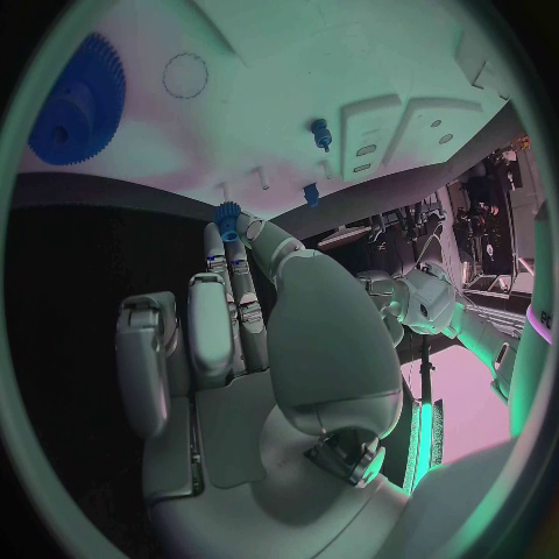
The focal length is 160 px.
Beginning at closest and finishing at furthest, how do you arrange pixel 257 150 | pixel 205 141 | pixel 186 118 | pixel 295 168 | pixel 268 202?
pixel 186 118, pixel 205 141, pixel 257 150, pixel 295 168, pixel 268 202

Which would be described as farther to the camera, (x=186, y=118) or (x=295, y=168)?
(x=295, y=168)

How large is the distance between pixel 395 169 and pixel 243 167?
9.03 inches

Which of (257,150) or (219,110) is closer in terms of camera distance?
(219,110)

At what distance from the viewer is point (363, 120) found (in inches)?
3.54

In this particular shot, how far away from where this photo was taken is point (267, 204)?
233 mm

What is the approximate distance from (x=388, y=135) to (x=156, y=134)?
0.646 feet

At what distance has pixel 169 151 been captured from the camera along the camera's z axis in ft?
0.27

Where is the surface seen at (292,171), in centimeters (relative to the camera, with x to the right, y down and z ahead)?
(2.0, -10.0, 16.4)

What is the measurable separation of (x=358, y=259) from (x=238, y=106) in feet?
8.62

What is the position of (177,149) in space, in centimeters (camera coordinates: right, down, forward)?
(-7.0, -7.5, 8.5)

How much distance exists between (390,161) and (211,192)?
0.750 ft

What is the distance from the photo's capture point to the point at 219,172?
12.9 centimetres

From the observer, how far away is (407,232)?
0.60 metres

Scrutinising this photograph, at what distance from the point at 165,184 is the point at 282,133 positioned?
0.352ft

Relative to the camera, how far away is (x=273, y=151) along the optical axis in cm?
12.4

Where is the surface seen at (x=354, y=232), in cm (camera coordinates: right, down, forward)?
(82.0, -39.5, 147.4)

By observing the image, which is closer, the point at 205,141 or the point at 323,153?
the point at 205,141

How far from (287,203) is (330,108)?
162mm

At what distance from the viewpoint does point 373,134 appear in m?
0.10

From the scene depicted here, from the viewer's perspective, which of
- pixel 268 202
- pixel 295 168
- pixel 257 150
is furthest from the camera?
pixel 268 202

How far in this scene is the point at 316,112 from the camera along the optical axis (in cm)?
8.9

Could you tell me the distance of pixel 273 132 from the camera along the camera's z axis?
0.335ft
